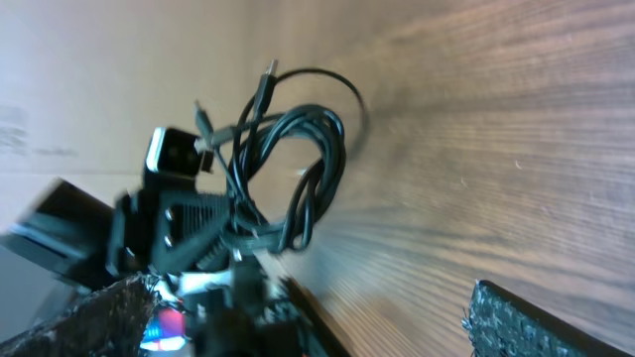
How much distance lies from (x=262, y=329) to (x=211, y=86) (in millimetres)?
706

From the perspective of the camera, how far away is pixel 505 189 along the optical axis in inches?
7.99

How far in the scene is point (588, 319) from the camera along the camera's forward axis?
162mm

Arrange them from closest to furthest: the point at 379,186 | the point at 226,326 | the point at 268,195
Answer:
the point at 379,186
the point at 226,326
the point at 268,195

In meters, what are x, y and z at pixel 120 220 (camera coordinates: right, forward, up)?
(-0.152, 0.251, -0.034)

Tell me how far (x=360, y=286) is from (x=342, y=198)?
0.10m

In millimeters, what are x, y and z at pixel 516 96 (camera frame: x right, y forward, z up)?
(124, 196, 49)

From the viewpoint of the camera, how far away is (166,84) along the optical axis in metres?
0.87

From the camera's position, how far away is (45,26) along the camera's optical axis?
0.76 metres

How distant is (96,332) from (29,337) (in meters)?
0.01

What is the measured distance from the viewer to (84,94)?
0.80 metres

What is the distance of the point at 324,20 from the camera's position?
45.2 centimetres

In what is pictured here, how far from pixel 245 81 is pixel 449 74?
2.614 ft

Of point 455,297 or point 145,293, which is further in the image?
point 455,297

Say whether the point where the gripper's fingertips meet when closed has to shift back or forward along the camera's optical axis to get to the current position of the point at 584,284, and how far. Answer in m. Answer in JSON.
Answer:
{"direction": "forward", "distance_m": 0.069}

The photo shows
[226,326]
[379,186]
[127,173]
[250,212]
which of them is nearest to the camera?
[250,212]

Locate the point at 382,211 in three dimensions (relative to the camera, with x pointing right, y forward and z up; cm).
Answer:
(6.9, 32.7, -3.5)

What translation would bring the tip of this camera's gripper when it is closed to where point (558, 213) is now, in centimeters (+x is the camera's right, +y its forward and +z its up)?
(13.3, 8.0, 1.5)

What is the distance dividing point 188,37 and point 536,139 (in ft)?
3.01

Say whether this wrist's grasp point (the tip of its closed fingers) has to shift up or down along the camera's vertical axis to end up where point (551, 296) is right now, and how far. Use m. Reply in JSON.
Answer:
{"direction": "down", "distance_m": 0.032}

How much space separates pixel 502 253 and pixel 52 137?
37.95 inches

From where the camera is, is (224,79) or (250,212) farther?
(224,79)

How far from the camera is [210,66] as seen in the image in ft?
2.99

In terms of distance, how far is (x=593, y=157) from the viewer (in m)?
0.16

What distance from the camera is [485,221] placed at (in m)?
0.22

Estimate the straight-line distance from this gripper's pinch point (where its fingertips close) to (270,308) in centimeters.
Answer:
49.1

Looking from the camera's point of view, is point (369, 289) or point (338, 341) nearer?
point (369, 289)
